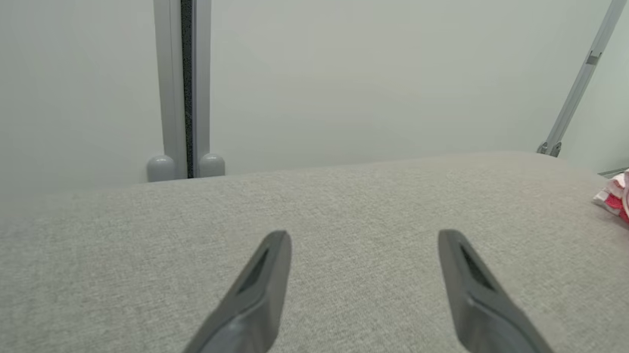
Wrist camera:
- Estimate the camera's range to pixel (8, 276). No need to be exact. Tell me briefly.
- Close to 18 cm.
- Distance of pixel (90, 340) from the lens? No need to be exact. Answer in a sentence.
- That's 15 cm.
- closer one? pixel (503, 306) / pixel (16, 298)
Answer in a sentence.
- Pixel (503, 306) is closer to the camera.
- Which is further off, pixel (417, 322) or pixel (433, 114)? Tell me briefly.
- Pixel (433, 114), by depth.
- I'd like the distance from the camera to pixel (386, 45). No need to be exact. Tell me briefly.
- Depth: 66 cm.
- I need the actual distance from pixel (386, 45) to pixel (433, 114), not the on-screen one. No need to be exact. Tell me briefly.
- Estimated: 20 cm.
